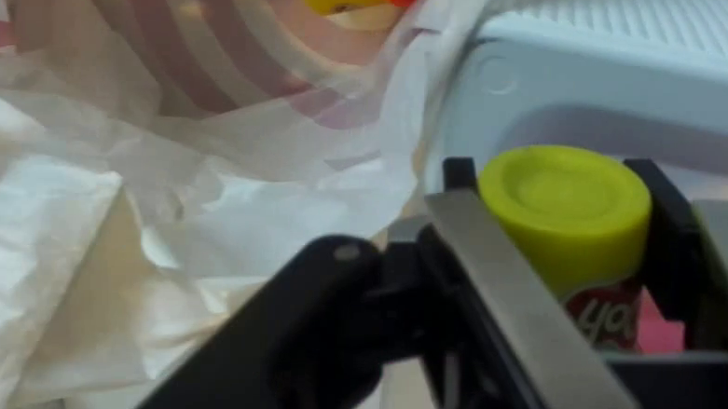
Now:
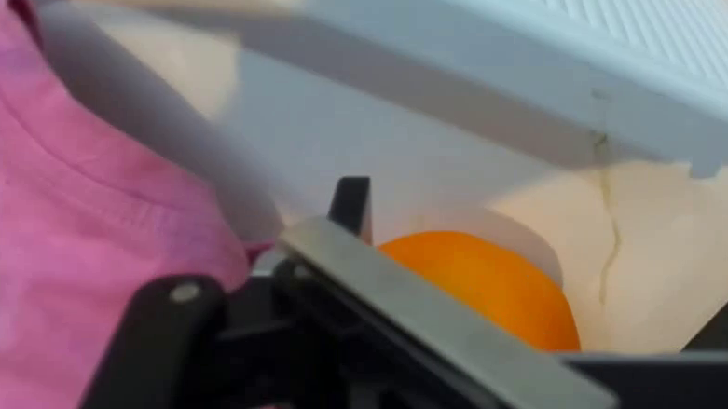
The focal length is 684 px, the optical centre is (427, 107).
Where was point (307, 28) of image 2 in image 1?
out of view
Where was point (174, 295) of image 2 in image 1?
on the gripper
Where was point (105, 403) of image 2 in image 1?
on the gripper
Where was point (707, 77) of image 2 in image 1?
out of view
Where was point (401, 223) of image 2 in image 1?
out of view
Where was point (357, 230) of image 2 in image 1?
on the gripper
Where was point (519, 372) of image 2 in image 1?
on the gripper
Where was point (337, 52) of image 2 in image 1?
out of view
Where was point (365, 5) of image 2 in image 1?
out of view
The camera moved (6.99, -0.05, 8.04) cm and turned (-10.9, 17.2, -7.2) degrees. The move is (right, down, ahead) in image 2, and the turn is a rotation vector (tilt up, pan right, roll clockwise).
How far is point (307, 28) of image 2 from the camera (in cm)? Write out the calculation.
Same point in image 1: out of view, so can't triangulate
Depth ≈ 16.7 cm
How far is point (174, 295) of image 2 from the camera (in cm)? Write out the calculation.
Same point in image 1: it moves with the camera, so can't triangulate
Depth ≈ 10.1 cm
